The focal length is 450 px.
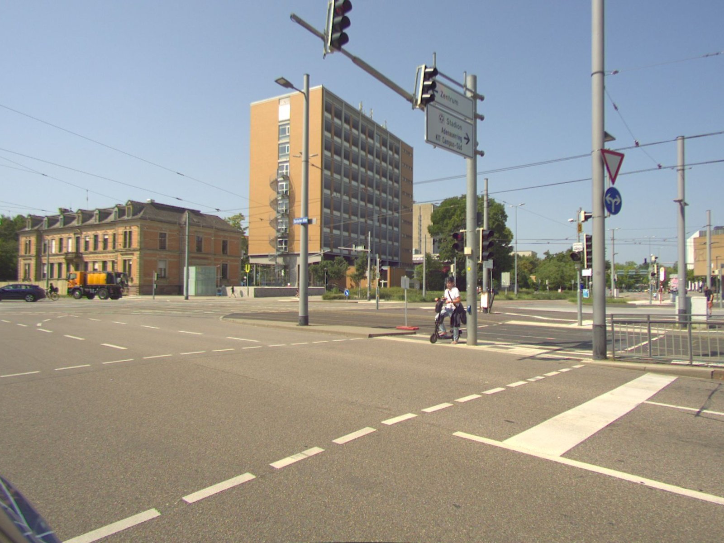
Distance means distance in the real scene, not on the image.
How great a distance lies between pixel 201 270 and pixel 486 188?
48.5 m

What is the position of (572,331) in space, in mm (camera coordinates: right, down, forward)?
(7784, 2160, 16631)

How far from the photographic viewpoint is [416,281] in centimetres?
7626

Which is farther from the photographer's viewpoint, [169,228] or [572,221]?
[169,228]

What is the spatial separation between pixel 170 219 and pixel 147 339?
64673 mm

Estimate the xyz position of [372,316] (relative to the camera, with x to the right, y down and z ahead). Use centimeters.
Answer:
(61, 239, 2478)

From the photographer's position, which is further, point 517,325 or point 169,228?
point 169,228

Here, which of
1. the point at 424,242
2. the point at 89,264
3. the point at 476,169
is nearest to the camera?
the point at 476,169

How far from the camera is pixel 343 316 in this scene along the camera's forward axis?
81.8ft

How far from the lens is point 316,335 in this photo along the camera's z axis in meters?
13.8

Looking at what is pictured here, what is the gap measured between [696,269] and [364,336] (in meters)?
59.2

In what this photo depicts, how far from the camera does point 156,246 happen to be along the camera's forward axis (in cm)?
6800

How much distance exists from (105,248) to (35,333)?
65.6 meters

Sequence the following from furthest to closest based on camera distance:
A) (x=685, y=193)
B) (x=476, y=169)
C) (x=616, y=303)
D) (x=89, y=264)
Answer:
(x=89, y=264)
(x=616, y=303)
(x=685, y=193)
(x=476, y=169)

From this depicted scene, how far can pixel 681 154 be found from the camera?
1742 centimetres

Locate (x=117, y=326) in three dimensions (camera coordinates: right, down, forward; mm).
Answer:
(-8912, 1965, 16551)

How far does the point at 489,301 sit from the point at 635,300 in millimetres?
35478

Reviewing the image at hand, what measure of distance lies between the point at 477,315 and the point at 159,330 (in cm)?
1029

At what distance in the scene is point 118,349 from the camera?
9.75 metres

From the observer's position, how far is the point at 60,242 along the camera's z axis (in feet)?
257

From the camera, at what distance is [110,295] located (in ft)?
165

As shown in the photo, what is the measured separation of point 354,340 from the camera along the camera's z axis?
12.2 m
